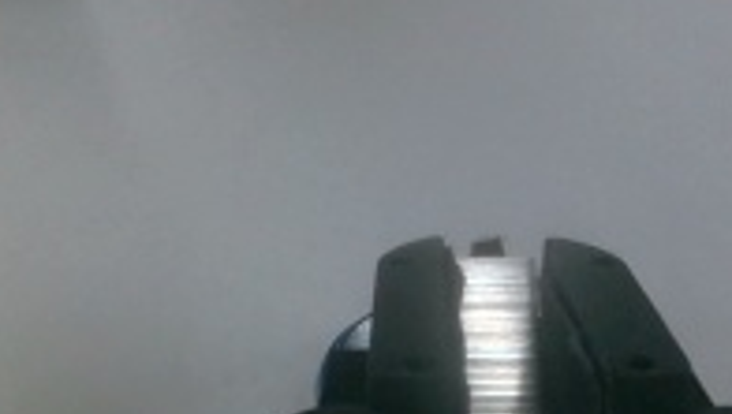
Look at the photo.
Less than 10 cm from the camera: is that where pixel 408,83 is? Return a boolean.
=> false
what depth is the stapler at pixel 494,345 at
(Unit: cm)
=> 9.4 cm
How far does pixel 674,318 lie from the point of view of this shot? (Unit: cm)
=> 16.9 cm
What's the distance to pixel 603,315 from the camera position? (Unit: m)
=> 0.083 m
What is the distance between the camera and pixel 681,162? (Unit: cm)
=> 19.3 cm
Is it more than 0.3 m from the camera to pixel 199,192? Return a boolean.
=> false
